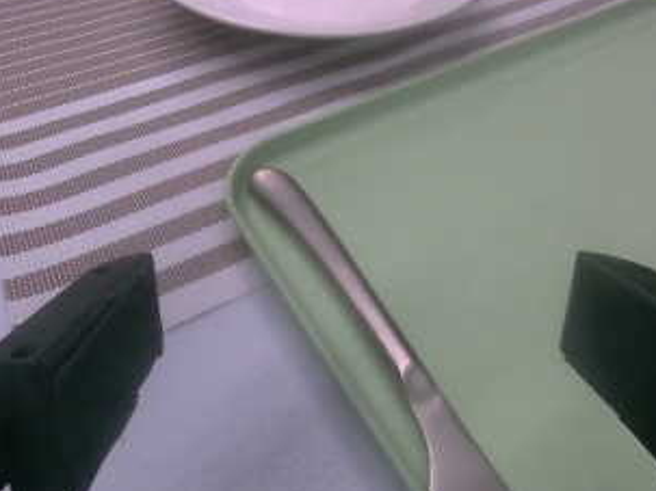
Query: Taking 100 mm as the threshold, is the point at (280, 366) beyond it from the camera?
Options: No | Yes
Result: Yes
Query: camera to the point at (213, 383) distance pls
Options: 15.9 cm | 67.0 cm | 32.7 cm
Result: 15.9 cm
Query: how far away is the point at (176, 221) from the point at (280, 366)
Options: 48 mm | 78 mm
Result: 78 mm
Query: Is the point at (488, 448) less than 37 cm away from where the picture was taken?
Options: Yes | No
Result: Yes
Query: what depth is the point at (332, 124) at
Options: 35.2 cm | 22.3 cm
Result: 22.3 cm
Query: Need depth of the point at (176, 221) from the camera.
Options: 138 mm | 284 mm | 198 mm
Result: 198 mm
